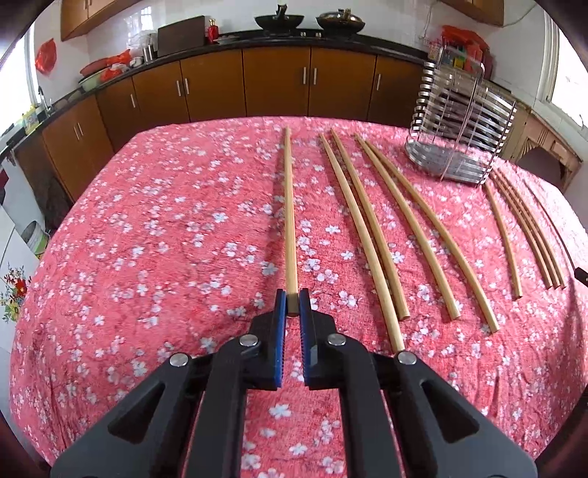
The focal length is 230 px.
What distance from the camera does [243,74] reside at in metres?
0.972

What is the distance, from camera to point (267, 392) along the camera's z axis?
96mm

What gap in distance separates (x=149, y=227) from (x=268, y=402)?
16.1 centimetres

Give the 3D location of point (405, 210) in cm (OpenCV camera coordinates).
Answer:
(9.7, -2.4, 17.8)

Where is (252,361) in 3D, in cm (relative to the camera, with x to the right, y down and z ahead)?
(-1.3, 3.9, 6.5)

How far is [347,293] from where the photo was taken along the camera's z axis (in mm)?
134

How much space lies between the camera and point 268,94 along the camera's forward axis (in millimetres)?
1080

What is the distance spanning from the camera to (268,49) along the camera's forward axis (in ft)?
2.841

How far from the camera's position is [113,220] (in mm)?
170

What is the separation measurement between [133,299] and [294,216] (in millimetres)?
136

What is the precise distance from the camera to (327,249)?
0.512ft

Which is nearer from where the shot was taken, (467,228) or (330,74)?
(467,228)

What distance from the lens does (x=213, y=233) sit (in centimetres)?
16.3

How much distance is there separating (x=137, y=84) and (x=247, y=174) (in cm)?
143.8

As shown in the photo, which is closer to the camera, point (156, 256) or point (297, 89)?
point (156, 256)

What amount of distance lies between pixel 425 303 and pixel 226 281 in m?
0.131

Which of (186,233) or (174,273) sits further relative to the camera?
(186,233)

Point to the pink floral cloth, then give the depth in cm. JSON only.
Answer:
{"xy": [165, 239], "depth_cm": 15.8}
